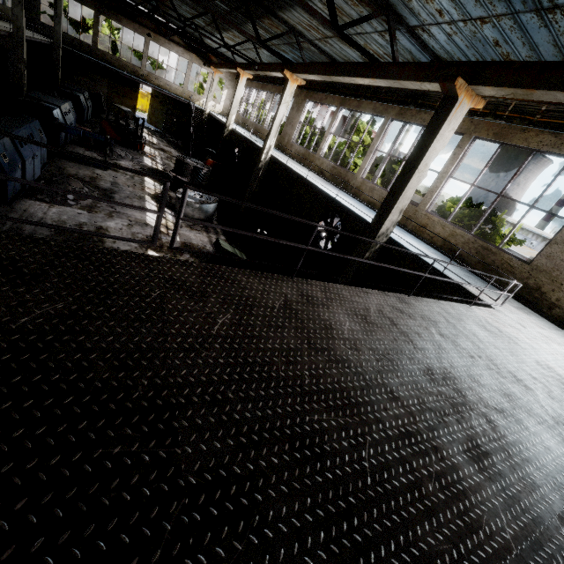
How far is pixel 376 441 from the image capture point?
1.70 metres

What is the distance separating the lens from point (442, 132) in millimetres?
6828

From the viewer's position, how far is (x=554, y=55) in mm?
7039

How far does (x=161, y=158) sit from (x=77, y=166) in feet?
29.1

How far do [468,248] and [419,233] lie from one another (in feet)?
5.94

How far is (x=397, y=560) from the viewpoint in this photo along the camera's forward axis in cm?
120

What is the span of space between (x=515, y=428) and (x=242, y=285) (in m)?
2.65

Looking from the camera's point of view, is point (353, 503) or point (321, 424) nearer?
point (353, 503)

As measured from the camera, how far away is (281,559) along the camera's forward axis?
1.05 m

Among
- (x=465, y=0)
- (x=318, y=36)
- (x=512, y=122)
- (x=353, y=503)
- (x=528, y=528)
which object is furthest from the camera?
(x=318, y=36)

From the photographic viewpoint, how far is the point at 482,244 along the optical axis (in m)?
8.47

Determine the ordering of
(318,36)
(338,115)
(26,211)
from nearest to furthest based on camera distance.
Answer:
(26,211) → (318,36) → (338,115)

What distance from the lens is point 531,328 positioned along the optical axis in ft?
18.7

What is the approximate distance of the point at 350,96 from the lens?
566 inches

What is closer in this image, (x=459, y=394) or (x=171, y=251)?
(x=459, y=394)

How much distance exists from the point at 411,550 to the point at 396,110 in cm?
1418

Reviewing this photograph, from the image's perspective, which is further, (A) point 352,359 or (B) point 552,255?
(B) point 552,255

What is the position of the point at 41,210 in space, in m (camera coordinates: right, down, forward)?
(-8.19, -2.45, 9.62)

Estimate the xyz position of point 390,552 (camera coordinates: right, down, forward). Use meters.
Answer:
(0.47, 1.17, 1.21)

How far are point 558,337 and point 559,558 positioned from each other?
245 inches

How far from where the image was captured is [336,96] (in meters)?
15.5

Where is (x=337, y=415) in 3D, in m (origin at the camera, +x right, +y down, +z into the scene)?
(0.34, 0.82, 1.74)

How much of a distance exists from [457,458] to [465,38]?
1105 centimetres
